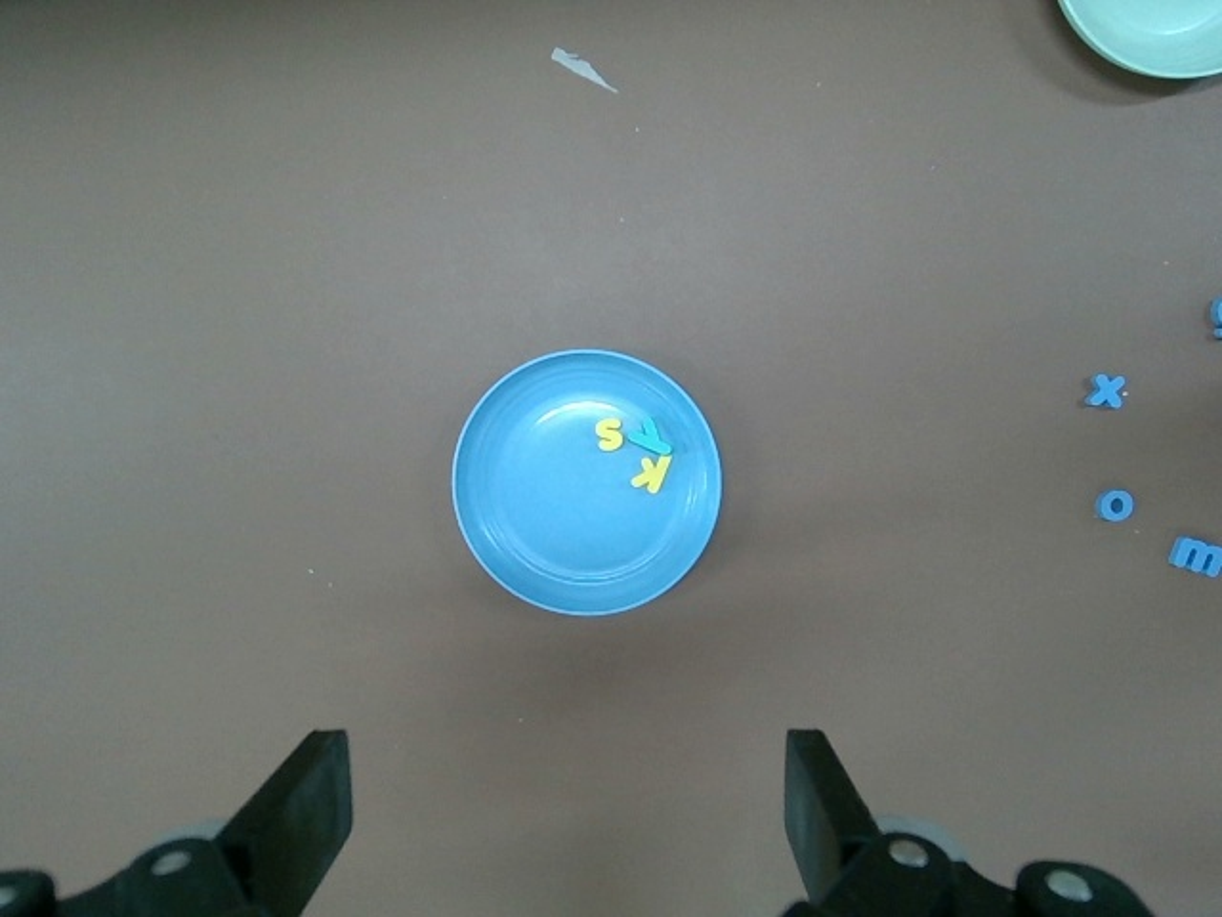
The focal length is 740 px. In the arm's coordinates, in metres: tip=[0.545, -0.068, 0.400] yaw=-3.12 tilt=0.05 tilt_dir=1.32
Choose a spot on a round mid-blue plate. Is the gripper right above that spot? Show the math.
Round mid-blue plate: pixel (587, 467)
Where the gripper would land: (611, 476)
Gap right in the picture ≈ -0.018 m
Gap up in the picture ≈ 0.007 m
Picture right, in the arm's axes = (cos(yaw), sin(yaw)) = (cos(-3.12), sin(-3.12)) = (-1.000, -0.022)
Picture up, in the arm's axes = (-sin(yaw), cos(yaw)) = (0.022, -1.000)
Move = gap right × picture right + gap up × picture up = -0.018 × (-1.000, -0.022) + 0.007 × (0.022, -1.000) = (0.018, -0.007) m
Goal = tip + move = (0.545, -0.068) + (0.018, -0.007) = (0.563, -0.075) m
Length of the move = √(0.018² + (-0.007)²) = 0.019 m
Lined up (within 0.02 m)? 0.019 < 0.02, so yes
